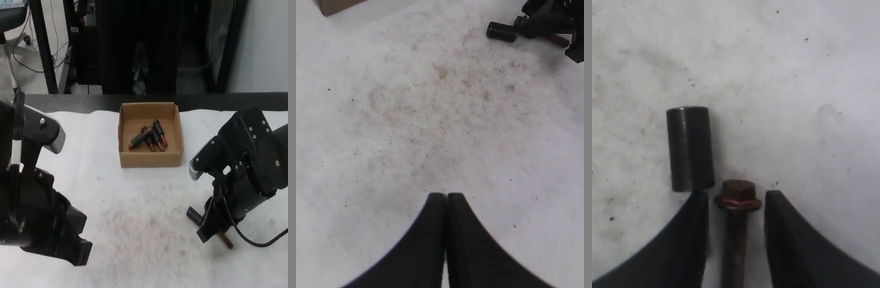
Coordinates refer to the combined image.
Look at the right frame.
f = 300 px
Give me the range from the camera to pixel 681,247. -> 7.9 cm
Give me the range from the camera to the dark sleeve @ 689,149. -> 12.1 cm
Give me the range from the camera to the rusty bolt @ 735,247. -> 13.2 cm
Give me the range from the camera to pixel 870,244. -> 14.1 cm
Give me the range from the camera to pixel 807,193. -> 13.9 cm
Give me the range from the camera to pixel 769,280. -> 13.8 cm
